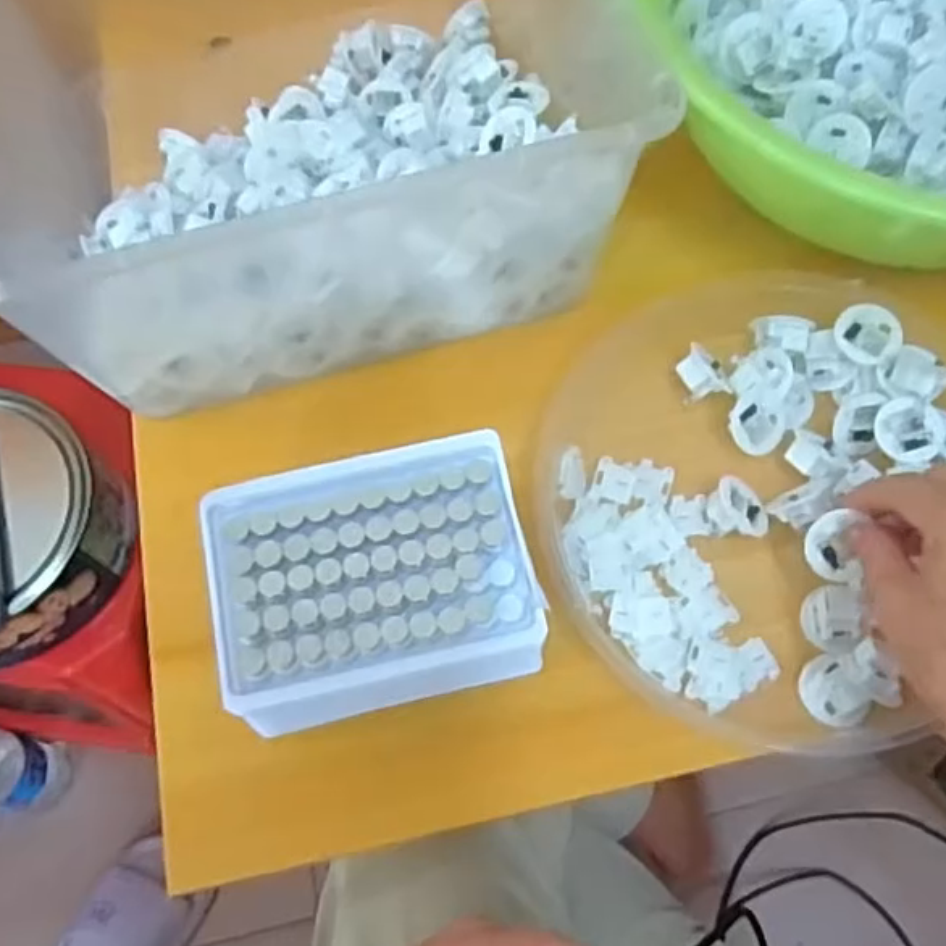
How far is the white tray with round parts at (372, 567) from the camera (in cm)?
40.8
